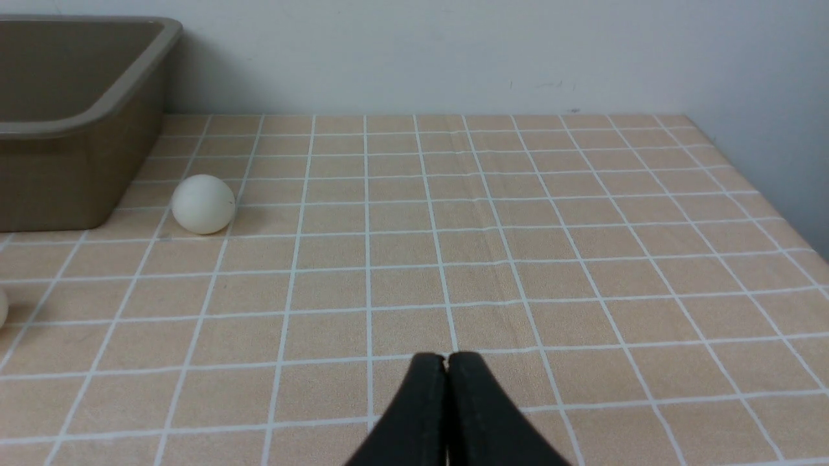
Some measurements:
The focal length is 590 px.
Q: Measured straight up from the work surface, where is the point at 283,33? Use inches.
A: 3
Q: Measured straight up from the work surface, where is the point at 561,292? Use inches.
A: 0
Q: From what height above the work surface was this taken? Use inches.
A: 10
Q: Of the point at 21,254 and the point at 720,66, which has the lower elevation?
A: point at 21,254
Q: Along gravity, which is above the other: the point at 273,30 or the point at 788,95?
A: point at 273,30
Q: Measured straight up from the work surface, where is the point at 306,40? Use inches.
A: 3
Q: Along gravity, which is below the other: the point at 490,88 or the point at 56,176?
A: point at 490,88
